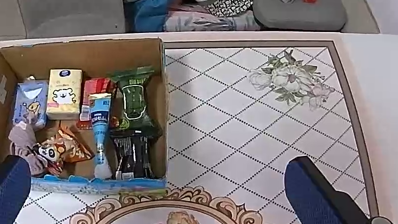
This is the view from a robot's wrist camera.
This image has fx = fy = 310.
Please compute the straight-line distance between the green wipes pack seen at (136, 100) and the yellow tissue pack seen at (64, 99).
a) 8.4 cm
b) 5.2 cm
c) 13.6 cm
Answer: c
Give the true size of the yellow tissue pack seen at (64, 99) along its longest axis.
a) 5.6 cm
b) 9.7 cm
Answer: b
